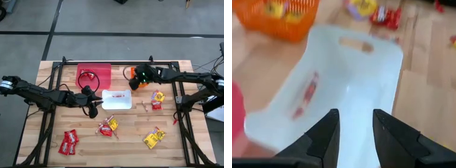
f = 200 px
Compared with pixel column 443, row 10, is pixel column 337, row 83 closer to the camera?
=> yes
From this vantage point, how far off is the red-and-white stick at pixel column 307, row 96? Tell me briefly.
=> The depth is 293 mm.
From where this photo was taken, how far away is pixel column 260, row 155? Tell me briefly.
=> That's 247 mm.
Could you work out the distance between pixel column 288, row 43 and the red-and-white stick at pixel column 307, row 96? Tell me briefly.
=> My estimate is 142 mm.
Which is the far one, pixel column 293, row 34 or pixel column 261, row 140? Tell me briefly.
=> The more distant is pixel column 293, row 34.
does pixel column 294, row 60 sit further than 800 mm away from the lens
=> no
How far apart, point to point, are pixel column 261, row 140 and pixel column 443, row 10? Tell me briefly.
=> I'd say 529 mm.
